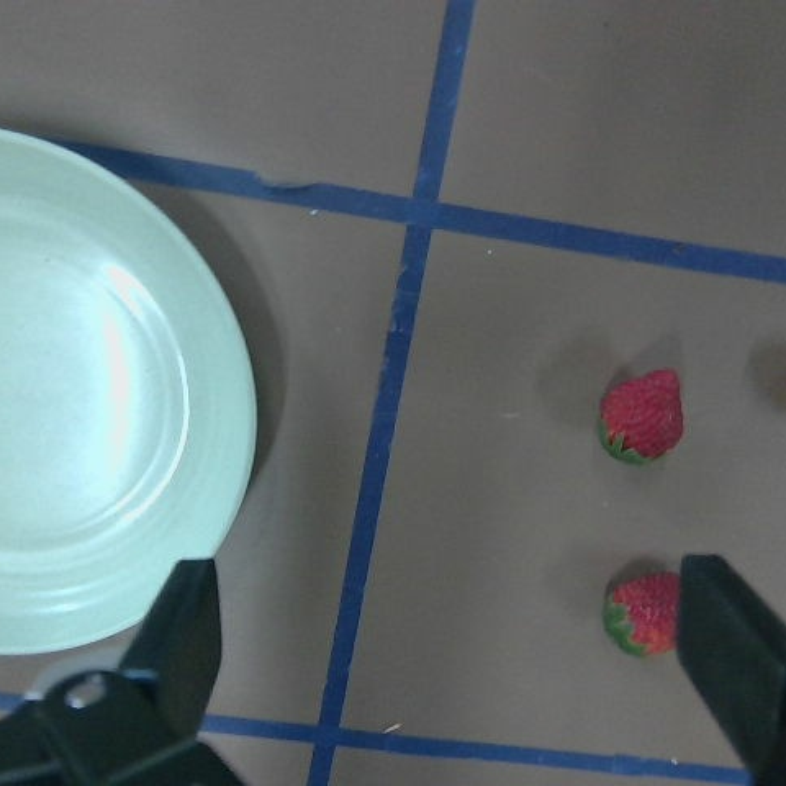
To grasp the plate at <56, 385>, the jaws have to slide left.
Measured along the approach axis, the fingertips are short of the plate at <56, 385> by 135mm.
